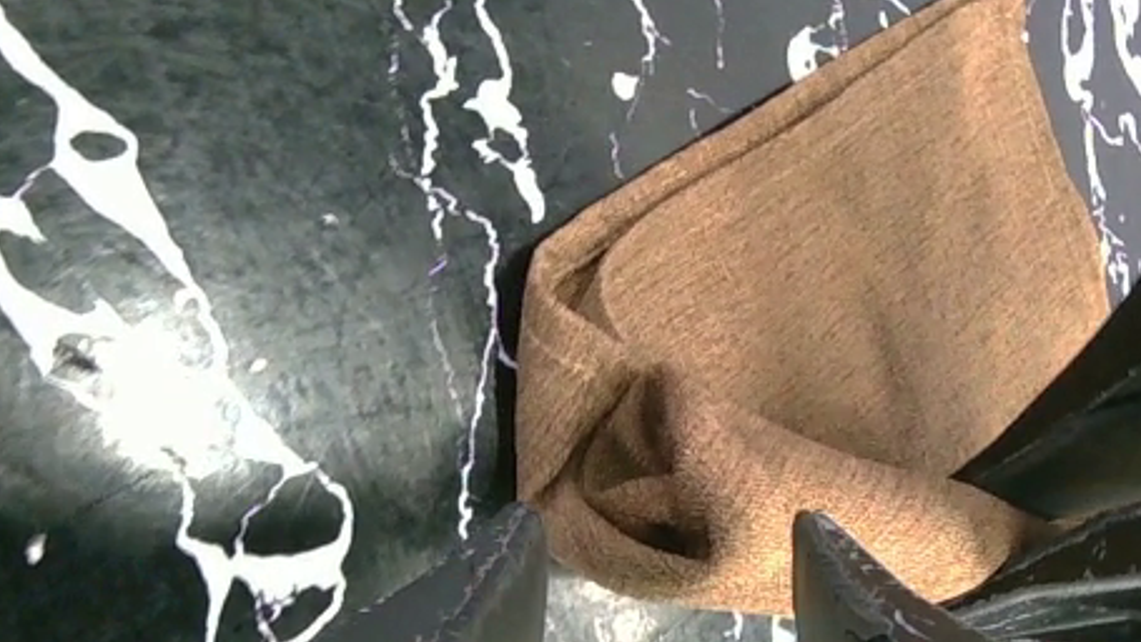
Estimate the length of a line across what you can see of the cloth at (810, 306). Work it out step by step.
Real size: about 11.1 cm
Edges: (711, 136), (973, 585)
Size in the image = sqrt((973 - 711)^2 + (585 - 136)^2) = 520 px
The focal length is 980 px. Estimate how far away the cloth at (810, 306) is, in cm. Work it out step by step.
Distance = focal length * real size / size in the image = 980 * 11.1 / 520 = 20.9 cm
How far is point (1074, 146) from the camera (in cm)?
31.5
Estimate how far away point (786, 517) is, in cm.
17.0
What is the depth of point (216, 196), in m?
0.148
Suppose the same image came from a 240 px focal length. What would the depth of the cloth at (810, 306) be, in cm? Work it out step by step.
Distance = focal length * real size / size in the image = 240 * 11.1 / 520 = 5.1 cm
